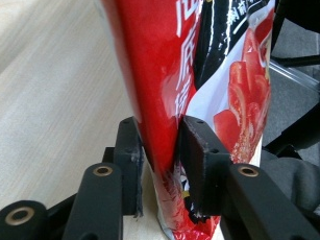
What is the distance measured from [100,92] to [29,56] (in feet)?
0.194

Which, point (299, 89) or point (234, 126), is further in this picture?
point (299, 89)

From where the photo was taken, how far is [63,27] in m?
0.183

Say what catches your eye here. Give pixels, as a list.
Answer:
- red packet (170, 64)

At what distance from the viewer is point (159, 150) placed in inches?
3.07

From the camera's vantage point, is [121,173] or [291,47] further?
[291,47]

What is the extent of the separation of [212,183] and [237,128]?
2.76 inches

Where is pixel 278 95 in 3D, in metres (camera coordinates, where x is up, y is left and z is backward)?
(0.127, -0.612, -1.220)

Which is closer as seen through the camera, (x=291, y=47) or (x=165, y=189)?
(x=165, y=189)

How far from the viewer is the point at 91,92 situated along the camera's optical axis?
0.167m

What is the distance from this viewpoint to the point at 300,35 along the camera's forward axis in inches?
60.59

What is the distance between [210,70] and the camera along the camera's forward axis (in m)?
0.103

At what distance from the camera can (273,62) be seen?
1.327m

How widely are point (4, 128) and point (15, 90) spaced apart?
2.9 cm

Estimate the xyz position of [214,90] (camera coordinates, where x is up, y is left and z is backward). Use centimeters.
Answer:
(1.4, -2.5, -10.8)

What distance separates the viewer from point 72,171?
14.0 centimetres

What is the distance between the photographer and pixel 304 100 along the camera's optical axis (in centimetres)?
127.4

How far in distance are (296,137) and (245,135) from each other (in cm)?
38.1
